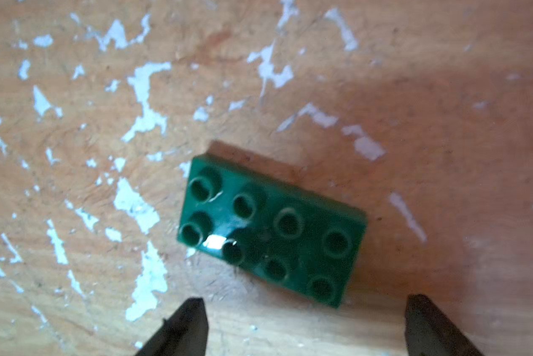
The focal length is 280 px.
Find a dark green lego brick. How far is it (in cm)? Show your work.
Position in the image: (278, 231)
Endpoints: (185, 198), (354, 261)
Apparent size = √((354 − 185)² + (261 − 198)²) = 180 px
Actual size ≈ 6.1 cm
Distance = focal length × actual size ÷ apparent size = 280 × 6.1 ÷ 180 = 9.5 cm
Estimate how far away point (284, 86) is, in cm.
10.0
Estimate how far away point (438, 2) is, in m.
0.09
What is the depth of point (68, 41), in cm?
11.5
